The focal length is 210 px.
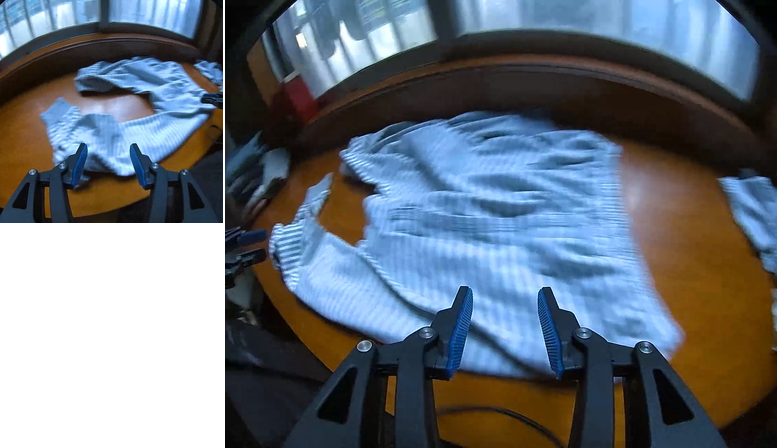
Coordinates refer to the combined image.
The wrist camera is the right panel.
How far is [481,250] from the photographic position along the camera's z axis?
18.4 cm

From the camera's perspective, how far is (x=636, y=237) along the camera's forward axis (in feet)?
0.581

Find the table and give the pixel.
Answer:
(690, 275)

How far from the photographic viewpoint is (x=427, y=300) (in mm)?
166

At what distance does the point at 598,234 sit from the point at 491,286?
106 mm

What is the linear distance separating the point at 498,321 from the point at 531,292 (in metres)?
0.034

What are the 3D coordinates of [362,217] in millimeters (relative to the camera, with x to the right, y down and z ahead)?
(-182, -26, 233)

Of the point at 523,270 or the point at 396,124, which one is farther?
the point at 396,124

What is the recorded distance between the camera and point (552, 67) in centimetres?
22.6

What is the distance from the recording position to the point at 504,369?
136 mm

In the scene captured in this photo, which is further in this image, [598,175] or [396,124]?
[396,124]

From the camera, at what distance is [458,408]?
0.407 feet

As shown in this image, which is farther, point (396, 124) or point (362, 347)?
point (396, 124)

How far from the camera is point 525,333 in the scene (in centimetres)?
14.5

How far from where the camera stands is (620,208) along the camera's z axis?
0.638 ft

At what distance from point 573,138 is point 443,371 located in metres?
0.278

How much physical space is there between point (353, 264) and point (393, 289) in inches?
2.69

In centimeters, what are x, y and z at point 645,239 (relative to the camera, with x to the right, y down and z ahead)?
(14.0, 0.3, 17.5)
